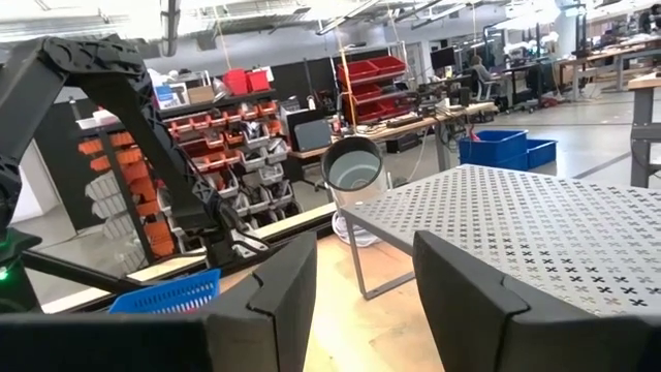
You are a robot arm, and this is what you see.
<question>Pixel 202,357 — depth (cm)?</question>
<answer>3.6 centimetres</answer>
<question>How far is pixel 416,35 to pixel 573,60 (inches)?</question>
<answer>95.5 inches</answer>
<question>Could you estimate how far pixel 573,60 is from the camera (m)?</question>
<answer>5.066 metres</answer>
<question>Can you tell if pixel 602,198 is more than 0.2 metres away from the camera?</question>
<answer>yes</answer>
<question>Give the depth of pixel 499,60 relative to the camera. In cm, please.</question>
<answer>526.6 centimetres</answer>
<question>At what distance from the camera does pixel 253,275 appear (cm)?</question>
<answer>7.3 centimetres</answer>
